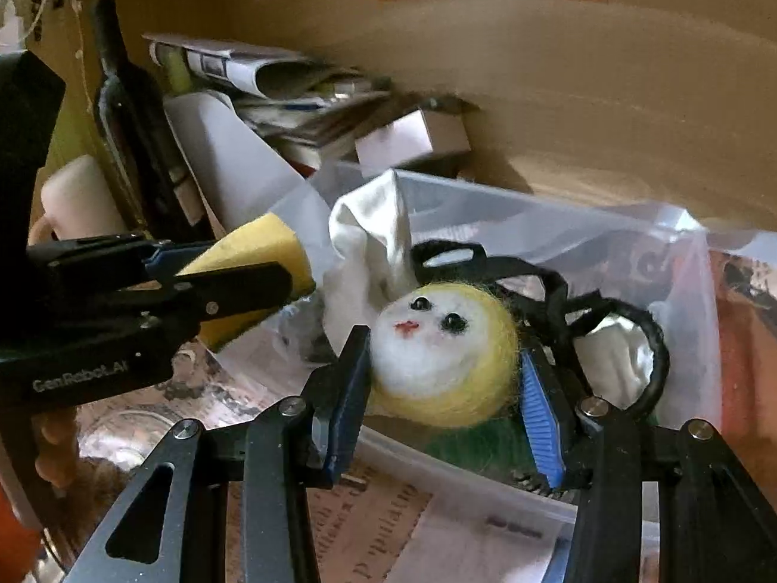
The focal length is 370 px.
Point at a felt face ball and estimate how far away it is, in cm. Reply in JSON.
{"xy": [444, 349], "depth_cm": 9.7}
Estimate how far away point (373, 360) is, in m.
0.103
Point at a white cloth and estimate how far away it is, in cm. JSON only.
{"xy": [368, 225], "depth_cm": 16.2}
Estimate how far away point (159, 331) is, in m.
0.083
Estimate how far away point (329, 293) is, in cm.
15.3
